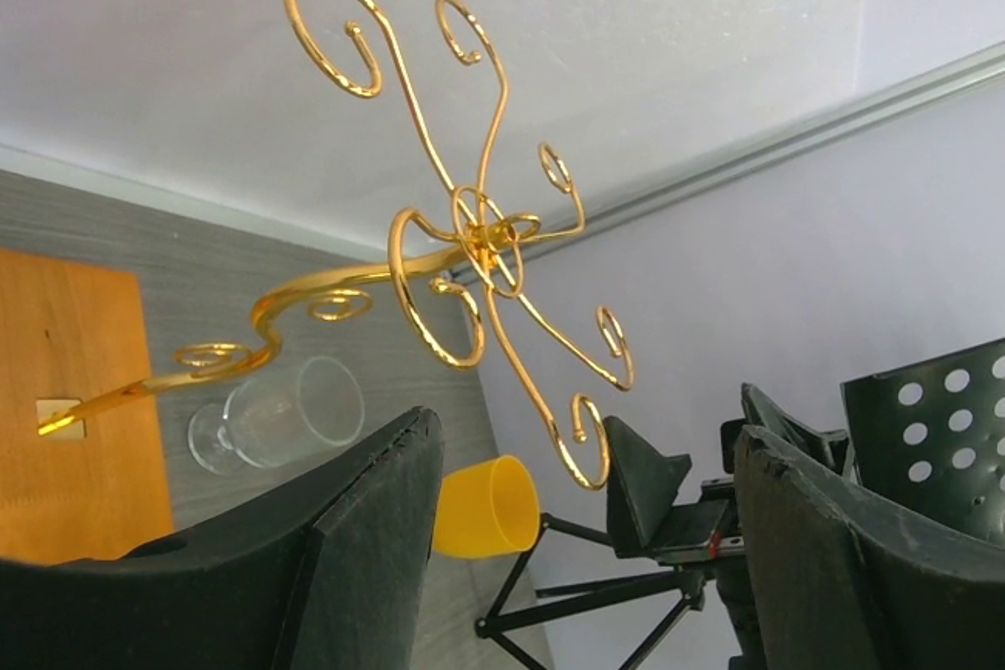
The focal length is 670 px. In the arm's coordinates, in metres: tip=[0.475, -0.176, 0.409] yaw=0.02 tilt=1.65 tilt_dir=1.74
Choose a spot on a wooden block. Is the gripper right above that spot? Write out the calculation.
Wooden block: at (56, 500)
Where the gripper would land: left of the picture
Gap right in the picture ~ 0.041 m
Gap up in the picture ~ 0.132 m
Picture right, in the arm's axes = (cos(yaw), sin(yaw)) = (cos(0.02), sin(0.02)) = (1.000, 0.020)
Picture up, in the arm's axes = (-sin(yaw), cos(yaw)) = (-0.020, 1.000)
Move = gap right * picture right + gap up * picture up = 0.041 * (1.000, 0.020) + 0.132 * (-0.020, 1.000) = (0.038, 0.133) m
Target = tip + move = (0.475, -0.176) + (0.038, 0.133) = (0.513, -0.043) m
Length of the move = sqrt(0.038**2 + 0.133**2) = 0.138 m
Lined up (within 0.02 m)? 0.138 >= 0.02, so no
